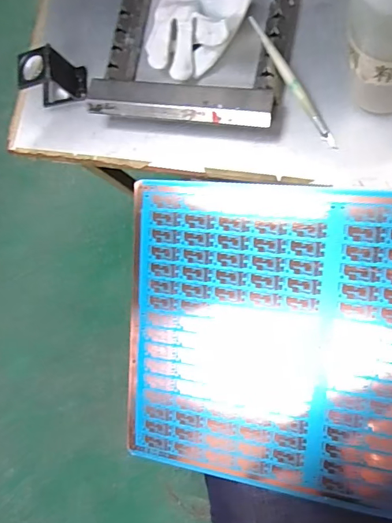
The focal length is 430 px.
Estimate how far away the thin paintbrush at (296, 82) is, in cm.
42.6
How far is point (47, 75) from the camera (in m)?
0.457
